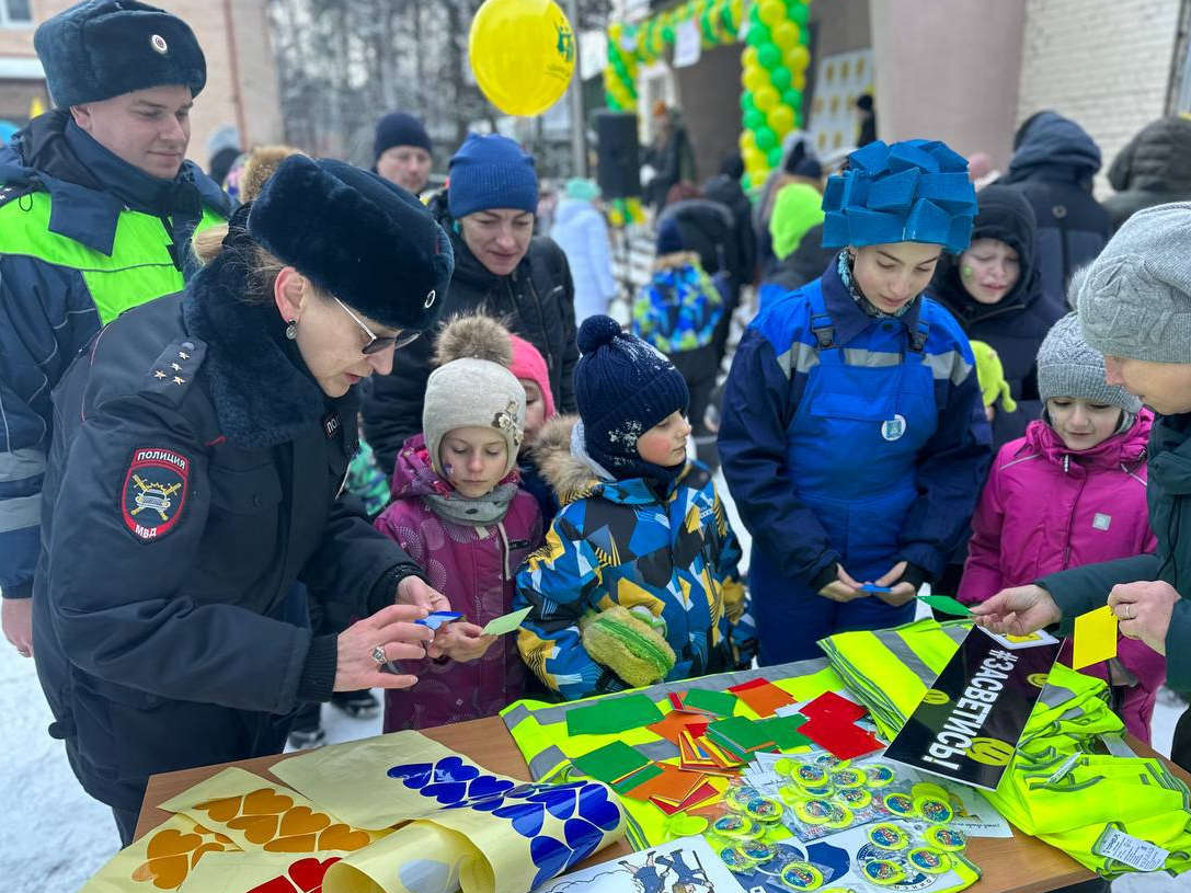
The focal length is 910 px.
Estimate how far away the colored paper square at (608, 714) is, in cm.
163.8
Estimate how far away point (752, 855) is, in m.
1.29
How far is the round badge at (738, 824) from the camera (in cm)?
133.9
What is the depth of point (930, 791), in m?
1.43
